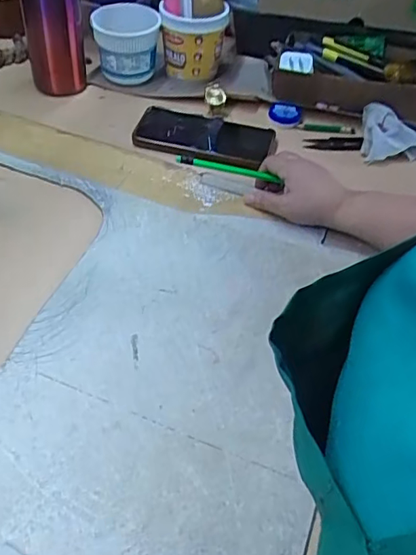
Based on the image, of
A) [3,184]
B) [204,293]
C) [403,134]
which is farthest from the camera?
[403,134]

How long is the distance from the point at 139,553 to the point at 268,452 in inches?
4.63

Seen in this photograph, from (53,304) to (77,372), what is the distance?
7.6cm

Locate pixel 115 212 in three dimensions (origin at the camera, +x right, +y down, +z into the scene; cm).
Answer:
(-9.9, -6.9, 55.5)

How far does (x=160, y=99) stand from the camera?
0.711 metres

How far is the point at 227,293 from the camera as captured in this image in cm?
50.2

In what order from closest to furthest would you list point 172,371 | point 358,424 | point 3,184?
point 358,424
point 172,371
point 3,184

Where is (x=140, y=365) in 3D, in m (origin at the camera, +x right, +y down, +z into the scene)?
(-0.057, 0.074, 0.438)

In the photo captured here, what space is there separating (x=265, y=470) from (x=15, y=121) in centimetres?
51.5

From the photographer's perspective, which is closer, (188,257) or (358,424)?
(358,424)

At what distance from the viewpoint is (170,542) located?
0.349 metres

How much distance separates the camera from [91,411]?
1.336 feet

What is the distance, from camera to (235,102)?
701 millimetres

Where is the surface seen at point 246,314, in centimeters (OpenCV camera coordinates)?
(3.6, 3.4, 48.7)

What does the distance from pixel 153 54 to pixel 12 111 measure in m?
0.207

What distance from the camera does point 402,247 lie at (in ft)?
1.003

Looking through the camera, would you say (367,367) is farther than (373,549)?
Yes

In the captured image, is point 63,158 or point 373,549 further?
point 63,158

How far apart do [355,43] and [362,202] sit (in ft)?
1.007

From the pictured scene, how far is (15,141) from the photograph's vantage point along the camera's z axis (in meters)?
0.617

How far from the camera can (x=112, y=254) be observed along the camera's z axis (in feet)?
1.685

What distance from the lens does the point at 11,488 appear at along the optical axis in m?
0.362
